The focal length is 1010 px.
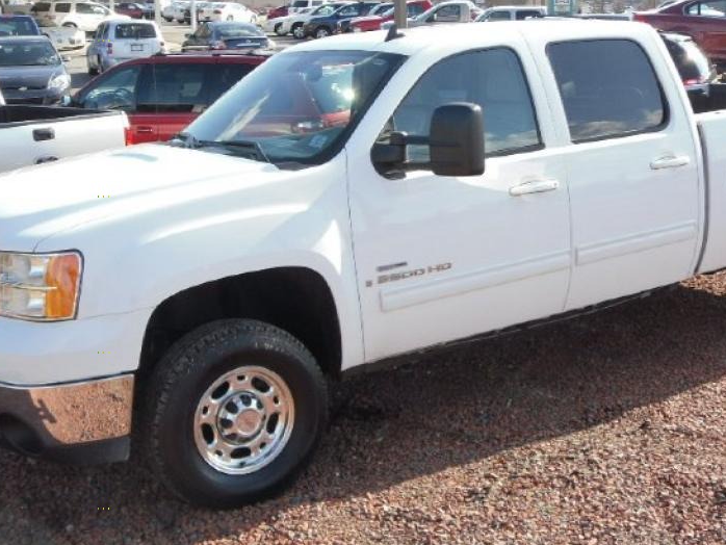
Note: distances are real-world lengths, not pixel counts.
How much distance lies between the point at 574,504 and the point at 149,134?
23.2 feet

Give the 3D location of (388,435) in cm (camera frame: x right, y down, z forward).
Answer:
(12, 76, 476)

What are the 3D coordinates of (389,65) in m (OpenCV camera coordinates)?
(0.12, -0.93, 4.49)

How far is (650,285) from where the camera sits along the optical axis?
516 centimetres

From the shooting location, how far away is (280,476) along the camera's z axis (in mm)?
4147

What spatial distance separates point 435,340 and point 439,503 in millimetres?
752

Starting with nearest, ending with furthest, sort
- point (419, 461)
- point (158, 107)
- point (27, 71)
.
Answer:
point (419, 461), point (158, 107), point (27, 71)

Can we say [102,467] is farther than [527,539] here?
Yes

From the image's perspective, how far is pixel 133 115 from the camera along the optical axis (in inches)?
395

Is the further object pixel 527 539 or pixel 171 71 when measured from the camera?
pixel 171 71

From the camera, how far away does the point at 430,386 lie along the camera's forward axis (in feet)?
17.7

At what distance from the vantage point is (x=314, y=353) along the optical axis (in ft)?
14.7

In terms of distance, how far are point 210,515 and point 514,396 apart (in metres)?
1.78

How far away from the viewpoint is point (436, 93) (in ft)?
14.9

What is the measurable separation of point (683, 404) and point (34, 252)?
3.13 meters

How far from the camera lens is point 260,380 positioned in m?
4.10

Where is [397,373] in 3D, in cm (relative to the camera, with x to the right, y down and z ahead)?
(19, 56, 558)

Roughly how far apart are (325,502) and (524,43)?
2.32 metres

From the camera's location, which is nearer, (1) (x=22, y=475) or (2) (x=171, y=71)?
(1) (x=22, y=475)

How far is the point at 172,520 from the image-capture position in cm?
406

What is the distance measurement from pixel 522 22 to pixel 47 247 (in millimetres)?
2614

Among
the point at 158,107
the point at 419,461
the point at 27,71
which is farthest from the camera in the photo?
the point at 27,71

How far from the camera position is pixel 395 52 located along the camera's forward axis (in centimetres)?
456
